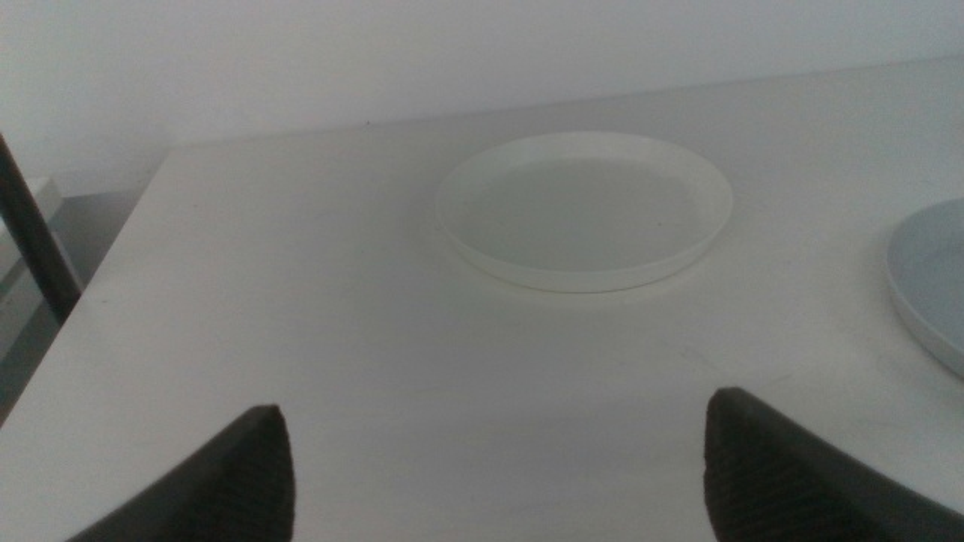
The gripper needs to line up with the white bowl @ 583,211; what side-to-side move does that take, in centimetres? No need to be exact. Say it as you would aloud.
right by six centimetres
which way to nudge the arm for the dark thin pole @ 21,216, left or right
left
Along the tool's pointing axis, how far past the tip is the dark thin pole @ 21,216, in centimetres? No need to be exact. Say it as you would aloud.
twenty-eight centimetres
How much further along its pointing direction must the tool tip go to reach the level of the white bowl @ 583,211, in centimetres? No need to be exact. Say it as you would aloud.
thirty-three centimetres
